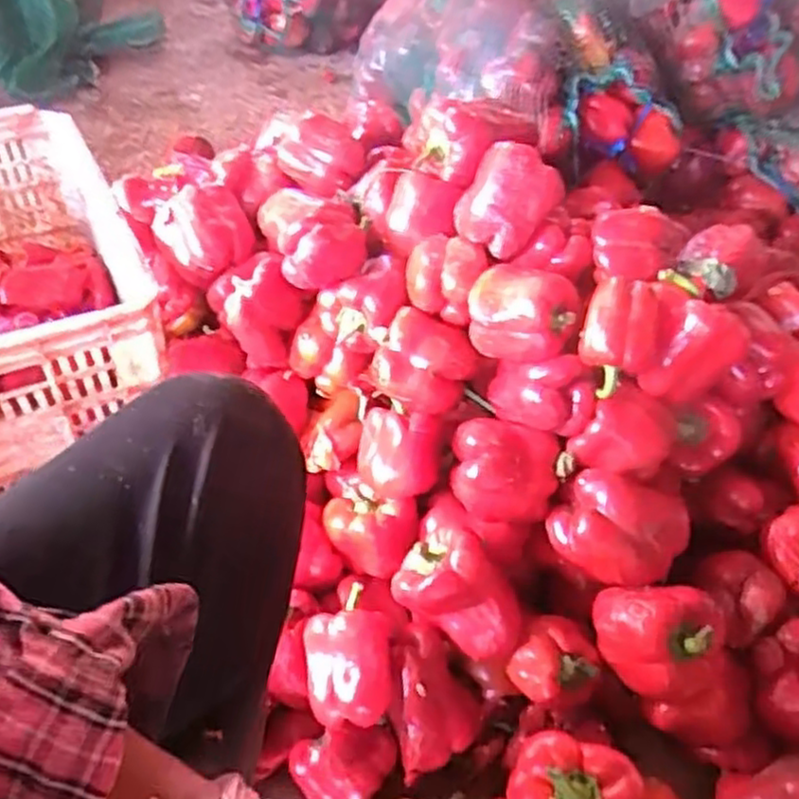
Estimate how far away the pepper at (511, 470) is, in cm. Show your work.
Edges: (449, 479), (558, 480)
Physical size ≈ 10.6 cm
Size in the image = sqrt((558 - 449)^2 + (480 - 479)^2) = 109 px
Focal length ≈ 730 px
Depth = focal length * physical size / size in the image = 730 * 10.6 / 109 = 71.0 cm
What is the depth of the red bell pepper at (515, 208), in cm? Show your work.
Edges: (536, 149), (476, 244)
Physical size ≈ 11.4 cm
Size in the image = sqrt((536 - 476)^2 + (244 - 149)^2) = 112 px
Depth = focal length * physical size / size in the image = 730 * 11.4 / 112 = 74.3 cm
